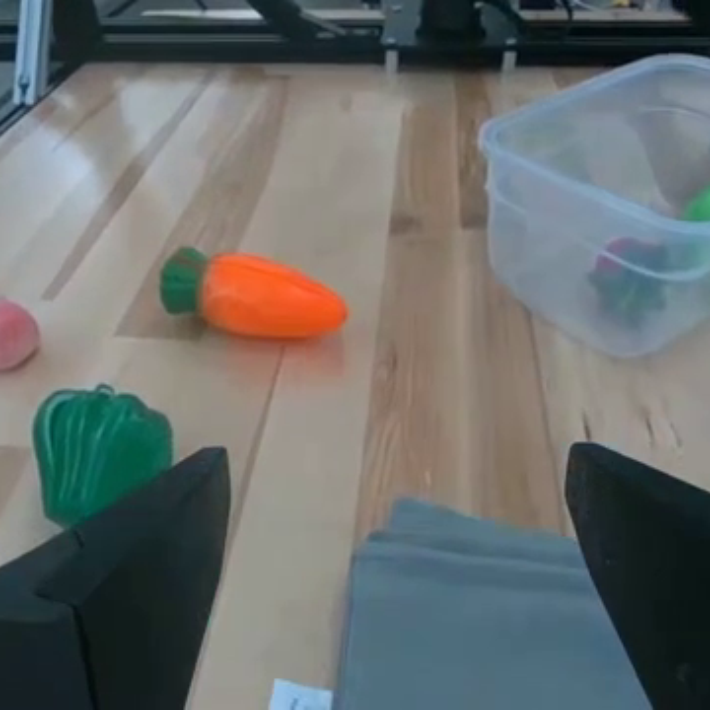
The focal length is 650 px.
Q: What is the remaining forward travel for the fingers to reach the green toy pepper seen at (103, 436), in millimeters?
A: That'd be 108 mm.
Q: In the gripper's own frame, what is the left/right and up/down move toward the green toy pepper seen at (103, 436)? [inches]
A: The in-plane displacement from the gripper axis to the green toy pepper seen at (103, 436) amounts to 3.7 in left and 2.0 in down.
